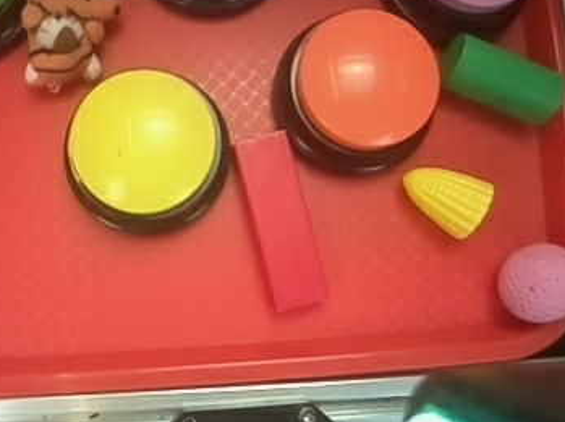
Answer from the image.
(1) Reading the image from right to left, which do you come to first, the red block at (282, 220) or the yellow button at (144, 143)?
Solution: the red block
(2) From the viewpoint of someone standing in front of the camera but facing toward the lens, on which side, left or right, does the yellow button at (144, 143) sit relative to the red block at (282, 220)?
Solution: right
